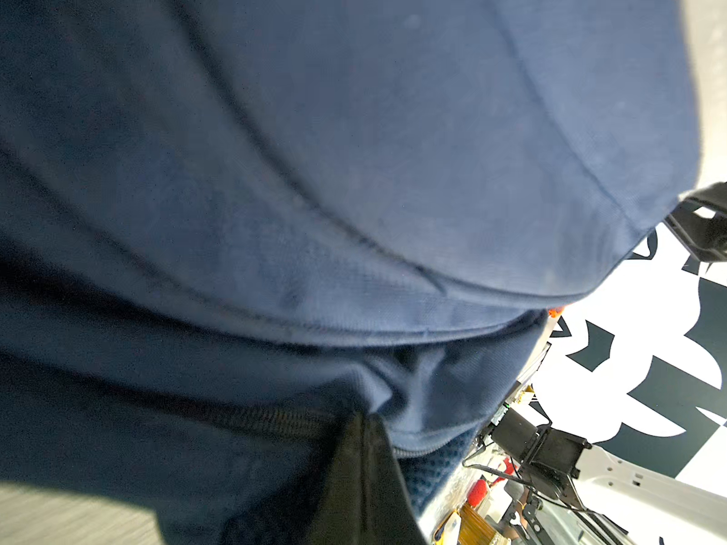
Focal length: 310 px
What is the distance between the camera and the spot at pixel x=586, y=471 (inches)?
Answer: 17.0in
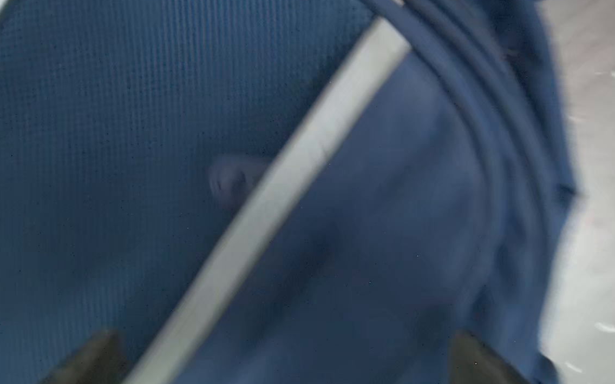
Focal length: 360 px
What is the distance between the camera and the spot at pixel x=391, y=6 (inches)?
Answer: 3.6in
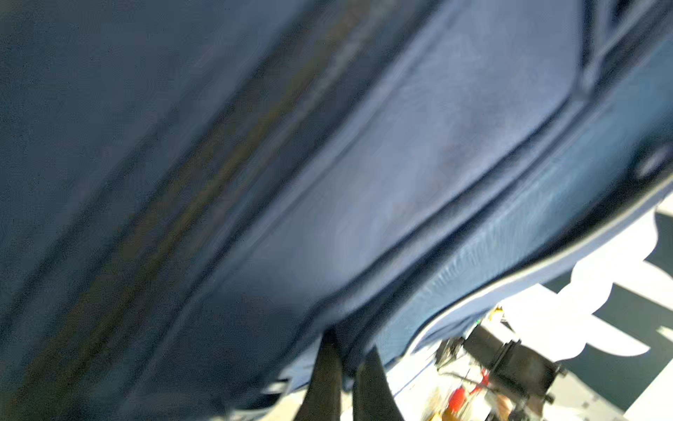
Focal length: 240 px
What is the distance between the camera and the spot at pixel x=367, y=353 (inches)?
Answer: 2.8in
